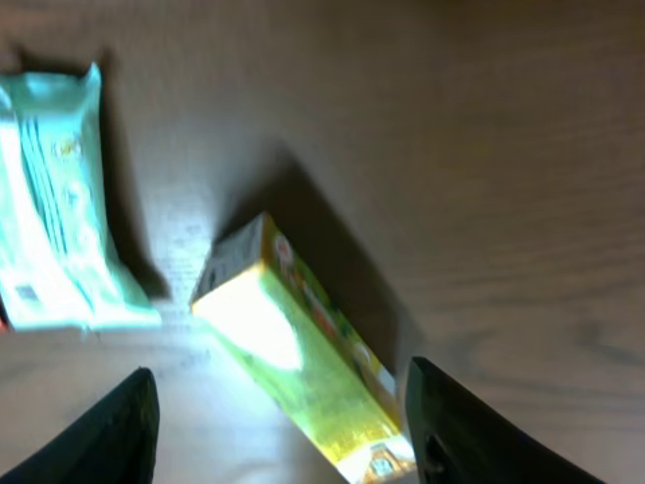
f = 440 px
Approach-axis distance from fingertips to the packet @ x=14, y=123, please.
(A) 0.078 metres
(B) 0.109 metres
B

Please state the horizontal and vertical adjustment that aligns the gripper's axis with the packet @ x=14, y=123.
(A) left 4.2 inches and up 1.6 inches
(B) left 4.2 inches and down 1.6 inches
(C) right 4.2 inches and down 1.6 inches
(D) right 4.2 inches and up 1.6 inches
A

